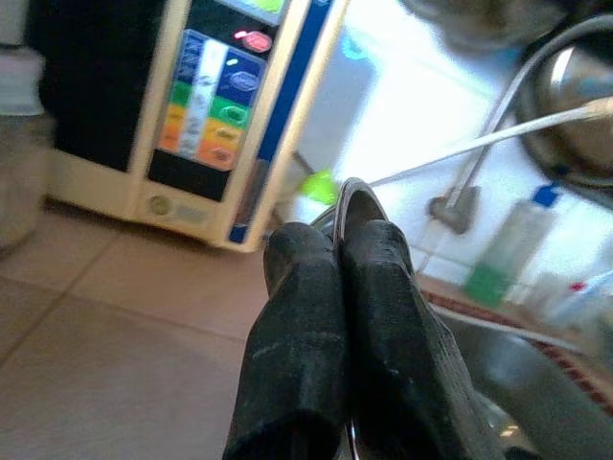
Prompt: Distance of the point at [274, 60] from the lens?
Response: I'd say 31.9 cm.

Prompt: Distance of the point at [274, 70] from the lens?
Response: I'd say 32.2 cm.

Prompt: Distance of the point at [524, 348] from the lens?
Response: I'd say 55.7 cm.

